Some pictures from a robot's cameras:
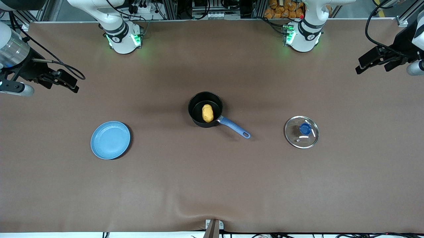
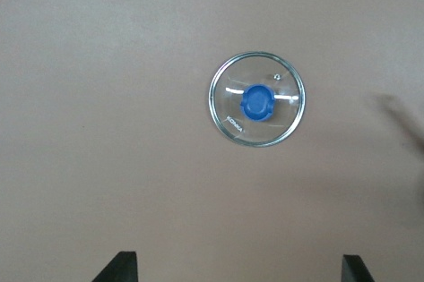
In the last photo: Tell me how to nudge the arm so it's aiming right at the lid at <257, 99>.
right 3 millimetres, up 98 millimetres

